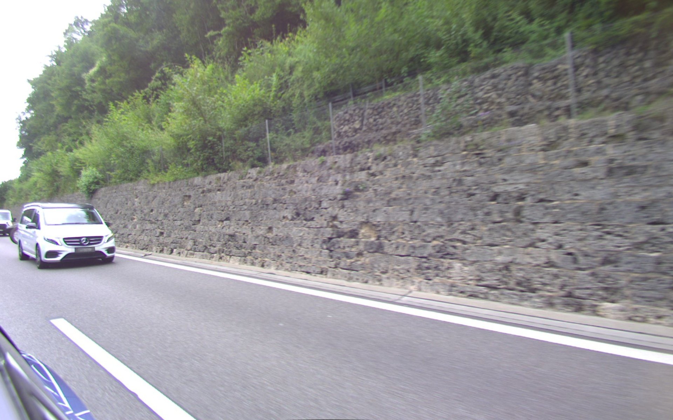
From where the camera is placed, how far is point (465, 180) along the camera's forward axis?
6118 millimetres

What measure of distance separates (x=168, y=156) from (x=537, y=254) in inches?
605

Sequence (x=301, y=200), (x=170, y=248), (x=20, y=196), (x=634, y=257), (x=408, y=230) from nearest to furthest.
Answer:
(x=634, y=257)
(x=408, y=230)
(x=301, y=200)
(x=170, y=248)
(x=20, y=196)

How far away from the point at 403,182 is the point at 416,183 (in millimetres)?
300

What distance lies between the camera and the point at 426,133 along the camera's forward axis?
7.11 meters

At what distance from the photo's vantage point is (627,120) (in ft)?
16.0

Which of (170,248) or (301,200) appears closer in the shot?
(301,200)

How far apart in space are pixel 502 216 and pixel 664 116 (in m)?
2.31

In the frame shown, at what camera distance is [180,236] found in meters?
12.4

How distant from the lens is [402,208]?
6.84 metres

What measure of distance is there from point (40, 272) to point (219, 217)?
191 inches

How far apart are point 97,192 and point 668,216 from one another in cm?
2454

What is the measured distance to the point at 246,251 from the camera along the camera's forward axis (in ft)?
31.8

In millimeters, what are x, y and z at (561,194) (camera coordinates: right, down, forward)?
(3373, -204, 5135)

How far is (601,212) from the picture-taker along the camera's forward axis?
15.7 feet

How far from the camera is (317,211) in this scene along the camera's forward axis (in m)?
8.37

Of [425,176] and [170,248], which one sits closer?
[425,176]

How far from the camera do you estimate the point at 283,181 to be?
9504 millimetres

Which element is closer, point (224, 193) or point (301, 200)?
point (301, 200)

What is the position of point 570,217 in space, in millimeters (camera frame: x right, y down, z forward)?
(3382, 116, 4944)

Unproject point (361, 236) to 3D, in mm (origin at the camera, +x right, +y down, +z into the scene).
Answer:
(628, 556, 7334)

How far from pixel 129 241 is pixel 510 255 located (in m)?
15.5

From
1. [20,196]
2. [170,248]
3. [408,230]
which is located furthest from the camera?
[20,196]
